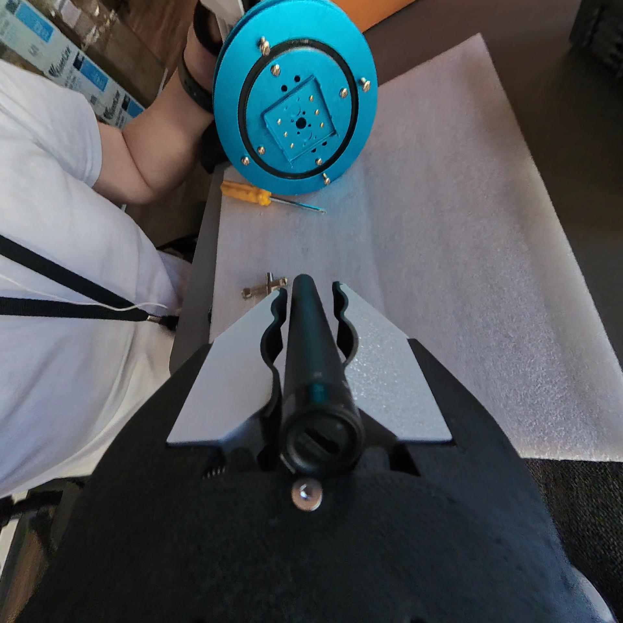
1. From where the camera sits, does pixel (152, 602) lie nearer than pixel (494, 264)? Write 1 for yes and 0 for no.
1
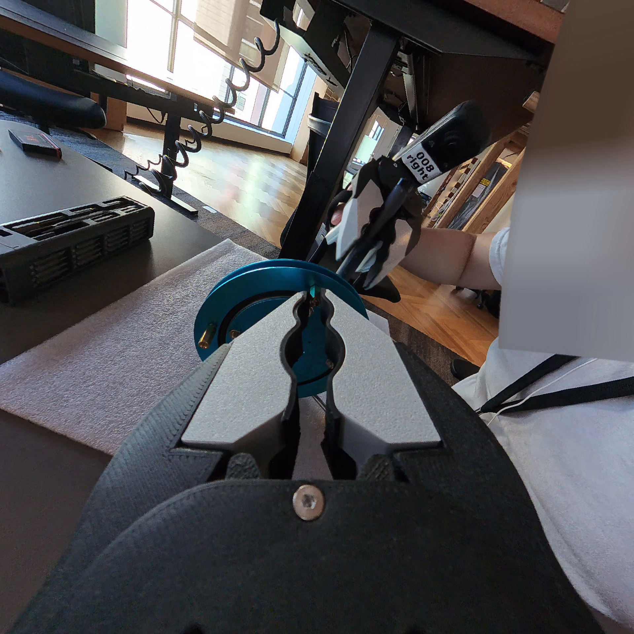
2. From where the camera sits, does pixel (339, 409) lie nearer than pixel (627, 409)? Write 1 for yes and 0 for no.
1
